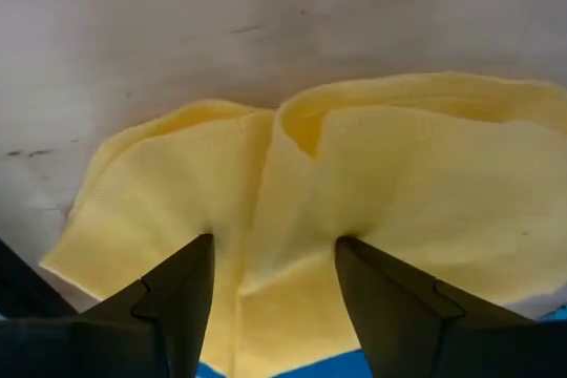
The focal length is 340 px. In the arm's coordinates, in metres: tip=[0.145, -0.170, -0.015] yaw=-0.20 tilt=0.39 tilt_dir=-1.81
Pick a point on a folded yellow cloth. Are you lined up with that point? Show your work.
Folded yellow cloth: pixel (332, 200)
Going straight down, the gripper lands at: (280, 251)
Gap right in the image ~ 0.014 m
Gap up in the image ~ 0.021 m
Image right, in the arm's axes = (cos(yaw), sin(yaw)) = (cos(-0.20), sin(-0.20)) = (0.980, -0.199)
Image up, in the arm's axes = (-sin(yaw), cos(yaw)) = (0.199, 0.980)
Move = gap right * image right + gap up * image up = 0.014 * (0.980, -0.199) + 0.021 * (0.199, 0.980) = (0.018, 0.018) m
Target = tip + move = (0.145, -0.170) + (0.018, 0.018) = (0.163, -0.152) m
Distance to move = sqrt(0.018**2 + 0.018**2) = 0.025 m
Lined up (within 0.02 m)? 0.025 >= 0.02, so no
